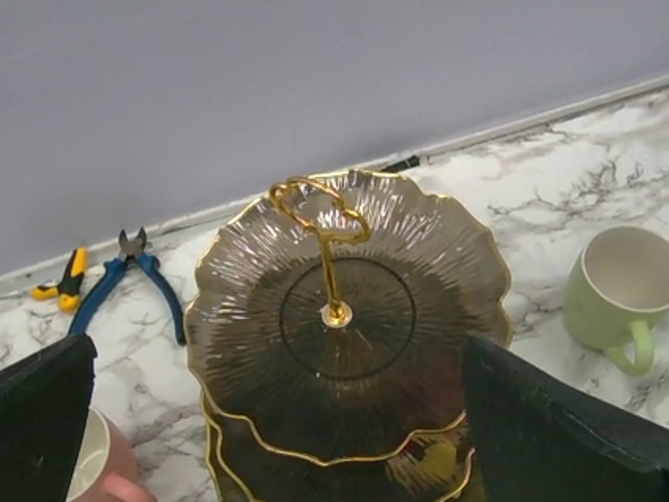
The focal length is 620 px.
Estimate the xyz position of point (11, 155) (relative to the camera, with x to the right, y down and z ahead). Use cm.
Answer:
(-29.4, -8.7, 54.9)

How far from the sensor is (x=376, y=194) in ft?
1.16

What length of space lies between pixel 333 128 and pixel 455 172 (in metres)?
0.14

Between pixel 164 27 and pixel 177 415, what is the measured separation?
0.34 m

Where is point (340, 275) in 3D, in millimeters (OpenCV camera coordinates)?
(3, 14, 356)

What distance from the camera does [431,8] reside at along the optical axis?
577 mm

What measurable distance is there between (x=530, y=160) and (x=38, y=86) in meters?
0.50

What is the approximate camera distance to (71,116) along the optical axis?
1.770ft

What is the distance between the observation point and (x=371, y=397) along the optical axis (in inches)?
12.19

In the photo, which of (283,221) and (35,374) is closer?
(35,374)

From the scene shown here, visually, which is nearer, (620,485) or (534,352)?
(620,485)

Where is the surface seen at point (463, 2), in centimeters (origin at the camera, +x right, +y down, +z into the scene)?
(11.8, -23.0, 58.4)

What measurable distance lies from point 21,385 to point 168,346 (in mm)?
506

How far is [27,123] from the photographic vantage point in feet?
1.74

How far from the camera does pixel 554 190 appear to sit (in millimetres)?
672

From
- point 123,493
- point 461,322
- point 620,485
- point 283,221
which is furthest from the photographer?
point 123,493

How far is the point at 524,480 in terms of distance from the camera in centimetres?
10.8

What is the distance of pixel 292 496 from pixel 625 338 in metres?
0.30

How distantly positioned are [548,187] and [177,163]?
0.39 metres

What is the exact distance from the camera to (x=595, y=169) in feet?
2.24

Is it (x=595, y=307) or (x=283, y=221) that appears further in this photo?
(x=595, y=307)

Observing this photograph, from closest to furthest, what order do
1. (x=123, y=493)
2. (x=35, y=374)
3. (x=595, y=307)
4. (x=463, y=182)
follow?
(x=35, y=374) < (x=123, y=493) < (x=595, y=307) < (x=463, y=182)

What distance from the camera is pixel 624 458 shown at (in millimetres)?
77
